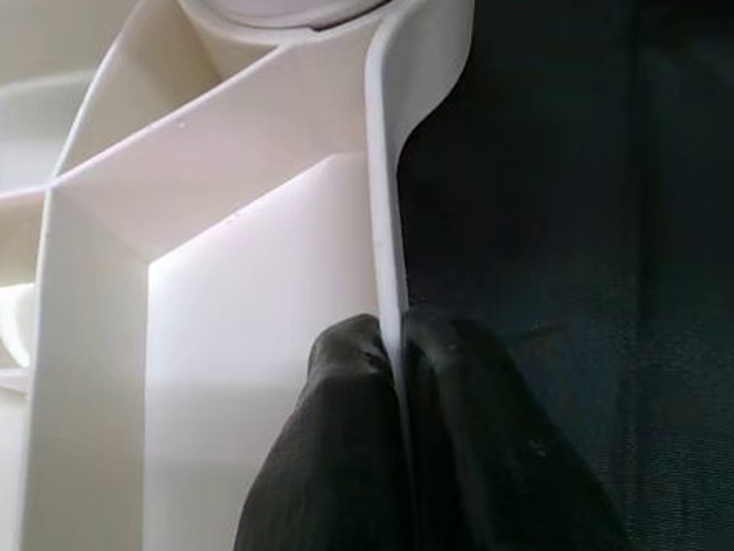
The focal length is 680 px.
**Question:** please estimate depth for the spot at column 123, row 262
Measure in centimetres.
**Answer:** Roughly 14.5cm from the viewpoint.

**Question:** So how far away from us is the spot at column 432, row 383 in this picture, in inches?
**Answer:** About 2.9in.

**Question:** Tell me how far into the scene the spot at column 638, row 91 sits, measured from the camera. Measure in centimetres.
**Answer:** Maybe 15.1cm.

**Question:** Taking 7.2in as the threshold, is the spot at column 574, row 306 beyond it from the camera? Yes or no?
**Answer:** no

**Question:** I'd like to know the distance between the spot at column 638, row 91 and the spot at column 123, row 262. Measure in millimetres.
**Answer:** My estimate is 120mm.

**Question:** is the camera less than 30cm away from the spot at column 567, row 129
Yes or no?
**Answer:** yes

